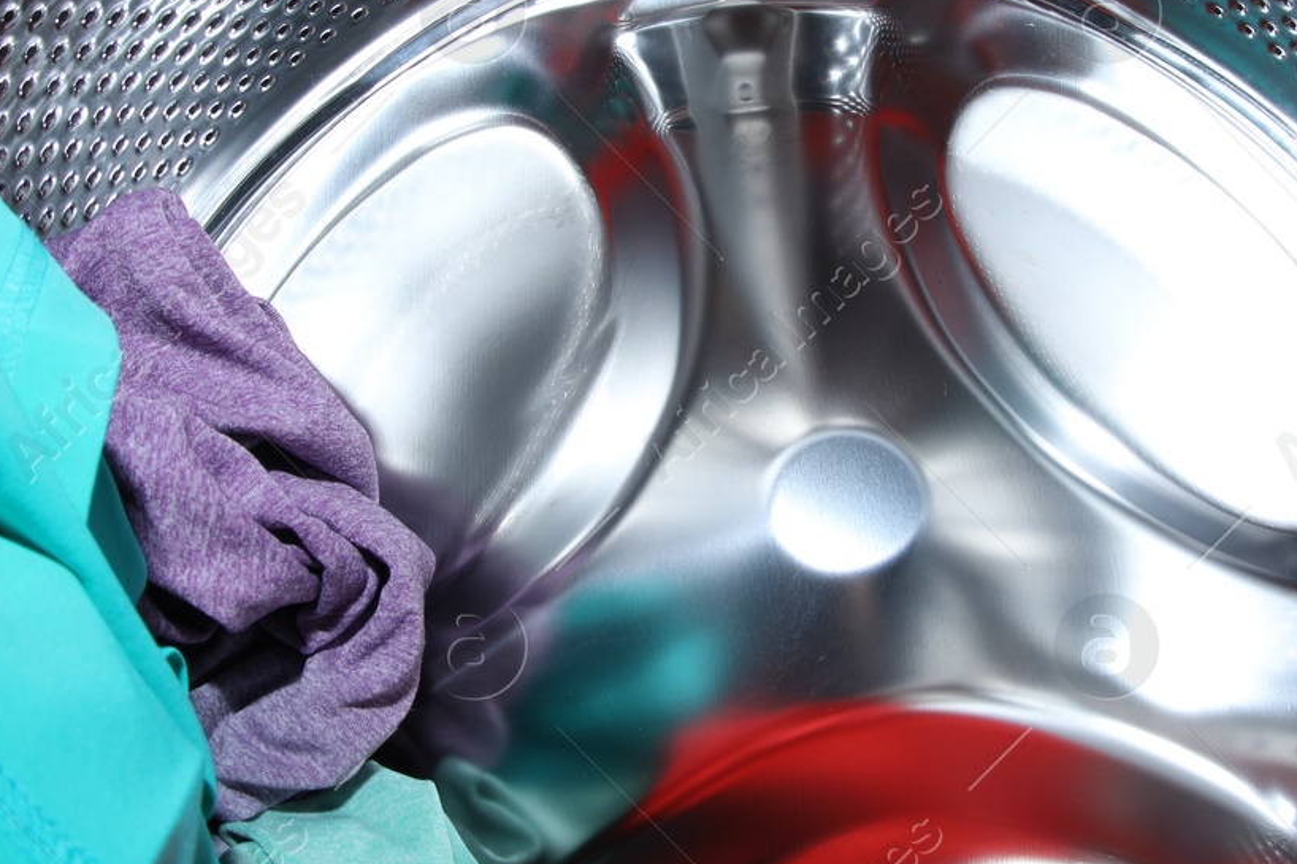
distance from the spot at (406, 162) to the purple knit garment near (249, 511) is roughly 6.8 inches
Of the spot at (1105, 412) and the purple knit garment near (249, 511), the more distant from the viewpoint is the spot at (1105, 412).
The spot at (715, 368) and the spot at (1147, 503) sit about 6.2 inches from each other.
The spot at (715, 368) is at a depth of 27.8 inches.
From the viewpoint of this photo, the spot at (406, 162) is 27.1 inches away.
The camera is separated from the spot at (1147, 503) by 27.2 inches.
